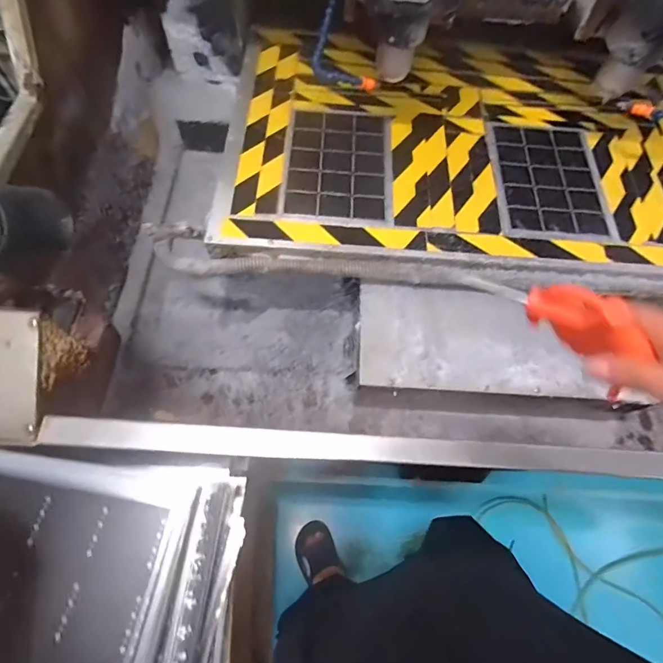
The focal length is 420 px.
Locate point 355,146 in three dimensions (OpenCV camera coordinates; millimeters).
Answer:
(45, -344, 772)

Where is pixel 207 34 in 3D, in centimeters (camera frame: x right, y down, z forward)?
(-26.1, -62.6, 87.5)

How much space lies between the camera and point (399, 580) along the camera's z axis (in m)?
0.431

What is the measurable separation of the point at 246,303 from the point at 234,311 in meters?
0.029

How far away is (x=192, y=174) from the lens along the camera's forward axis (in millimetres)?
961

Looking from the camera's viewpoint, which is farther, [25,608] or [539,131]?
[539,131]

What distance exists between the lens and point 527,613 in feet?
1.301

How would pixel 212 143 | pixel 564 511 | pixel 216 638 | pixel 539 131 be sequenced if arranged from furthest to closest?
1. pixel 564 511
2. pixel 212 143
3. pixel 539 131
4. pixel 216 638

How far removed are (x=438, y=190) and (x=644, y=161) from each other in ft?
1.366

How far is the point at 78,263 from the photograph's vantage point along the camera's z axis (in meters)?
0.682

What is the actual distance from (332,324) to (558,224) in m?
0.439

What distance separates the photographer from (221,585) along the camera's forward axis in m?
0.450

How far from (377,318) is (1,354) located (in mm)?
484

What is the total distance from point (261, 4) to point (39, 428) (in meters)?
0.953

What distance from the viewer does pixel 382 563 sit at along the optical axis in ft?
3.925

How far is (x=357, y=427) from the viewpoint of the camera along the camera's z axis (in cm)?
74.2

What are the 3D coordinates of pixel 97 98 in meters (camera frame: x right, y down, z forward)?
(-0.407, -0.405, 0.723)

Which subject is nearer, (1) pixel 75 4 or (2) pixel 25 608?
(2) pixel 25 608

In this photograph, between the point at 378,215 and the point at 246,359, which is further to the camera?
the point at 246,359

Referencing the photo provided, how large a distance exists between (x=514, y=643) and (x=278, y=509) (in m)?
0.931

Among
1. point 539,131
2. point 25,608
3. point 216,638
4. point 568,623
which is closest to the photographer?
point 25,608

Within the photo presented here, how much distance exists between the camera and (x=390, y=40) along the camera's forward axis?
25.43 inches

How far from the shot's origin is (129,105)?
0.832m
